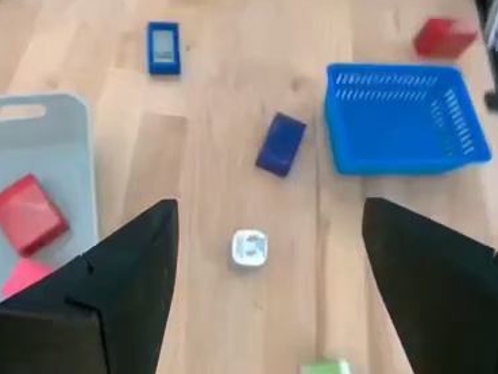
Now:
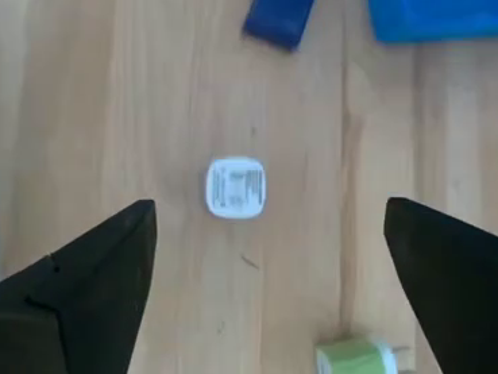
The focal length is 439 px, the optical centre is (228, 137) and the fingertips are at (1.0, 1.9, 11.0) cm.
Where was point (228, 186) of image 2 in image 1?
[245, 245]
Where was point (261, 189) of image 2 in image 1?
[264, 249]
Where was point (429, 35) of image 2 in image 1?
[369, 169]
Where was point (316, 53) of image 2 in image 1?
[299, 179]
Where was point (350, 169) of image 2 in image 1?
[321, 252]
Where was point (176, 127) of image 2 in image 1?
[215, 217]
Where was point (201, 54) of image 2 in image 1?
[231, 178]
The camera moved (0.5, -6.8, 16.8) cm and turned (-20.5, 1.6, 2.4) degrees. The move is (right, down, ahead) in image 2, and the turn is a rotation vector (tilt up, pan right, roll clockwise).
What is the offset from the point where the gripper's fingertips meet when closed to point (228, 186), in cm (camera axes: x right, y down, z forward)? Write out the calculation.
Match in image 1: (245, 245)
Lens distortion: small
With the camera's turn undone = (245, 245) rotated by (20.5, -1.6, -2.4) degrees = (233, 85)
Parallax in y = 85 − 186 = -101 px
Pixels from centre = 85 − 137 = -52 px
Depth = (focal length × move down − pixels from centre × move ahead) / parallax = (439 × (-6.8) − (-52) × 16.8) / (-101) = (-2985.2 − (-873.6)) / (-101) = -2111.6 / (-101) = 20.9 cm
Right of the camera = (x − centre x) × depth / focal length = (228 − 228) × 20.9 / 439 = 0.0 cm
Down from the camera = (y − centre y) × depth / focal length = (186 − 137) × 20.9 / 439 = 2.3 cm
Offset = (right, down, depth) − fingertips = (0.0, 2.3, 20.9) − (1.0, 1.9, 11.0) = (-1.0, 0.4, 9.9) cm
Is that point where the fingertips would close? no
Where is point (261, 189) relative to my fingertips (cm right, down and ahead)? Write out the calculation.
Match in image 1: (264, 249)
Lens distortion: small
With the camera's turn undone = (264, 249) rotated by (20.5, -1.6, -2.4) degrees = (252, 88)
Parallax in y = 88 − 189 = -101 px
Pixels from centre = 88 − 137 = -49 px
Depth = (focal length × move down − pixels from centre × move ahead) / parallax = (439 × (-6.8) − (-49) × 16.8) / (-101) = (-2985.2 − (-823.2)) / (-101) = -2162 / (-101) = 21.4 cm
Right of the camera = (x − centre x) × depth / focal length = (261 − 228) × 21.4 / 439 = 1.6 cm
Down from the camera = (y − centre y) × depth / focal length = (189 − 137) × 21.4 / 439 = 2.5 cm
Offset = (right, down, depth) − fingertips = (1.6, 2.5, 21.4) − (1.0, 1.9, 11.0) = (0.6, 0.6, 10.4) cm
Is that point where the fingertips would close? no
